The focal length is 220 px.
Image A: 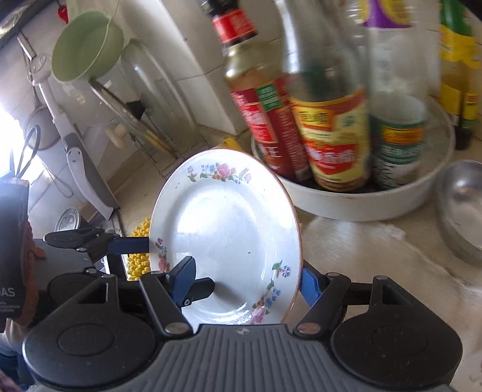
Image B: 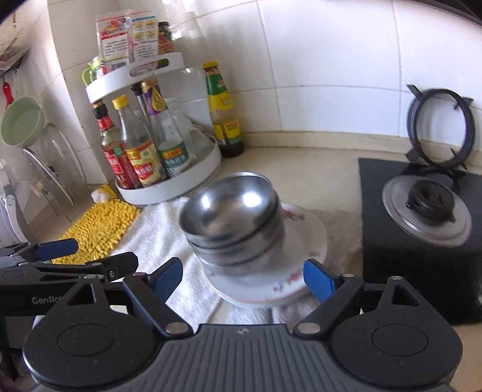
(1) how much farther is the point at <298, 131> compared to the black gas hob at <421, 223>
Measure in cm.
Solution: 27.6cm
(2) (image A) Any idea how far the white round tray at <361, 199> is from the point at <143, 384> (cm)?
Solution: 20.1cm
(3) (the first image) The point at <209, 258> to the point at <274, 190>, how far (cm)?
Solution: 8.1cm
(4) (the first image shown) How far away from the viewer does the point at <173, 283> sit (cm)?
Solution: 9.9cm
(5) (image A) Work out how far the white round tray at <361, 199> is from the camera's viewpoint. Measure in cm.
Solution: 18.1cm
